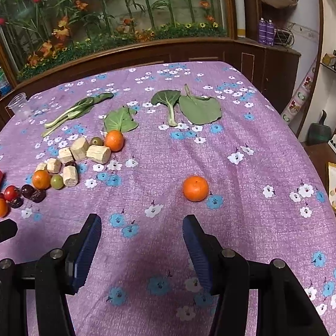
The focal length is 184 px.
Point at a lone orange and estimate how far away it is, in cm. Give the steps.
Position in the image: (195, 188)
Opposite edges: (182, 188), (209, 188)
Size in pixels = 209 - 182 = 27 px
Actual size ≈ 3.5 cm
Depth = focal length · actual size / size in pixels = 184 · 3.5 / 27 = 23.9 cm
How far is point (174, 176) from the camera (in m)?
0.268
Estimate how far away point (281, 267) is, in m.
0.056
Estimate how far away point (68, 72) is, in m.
1.169
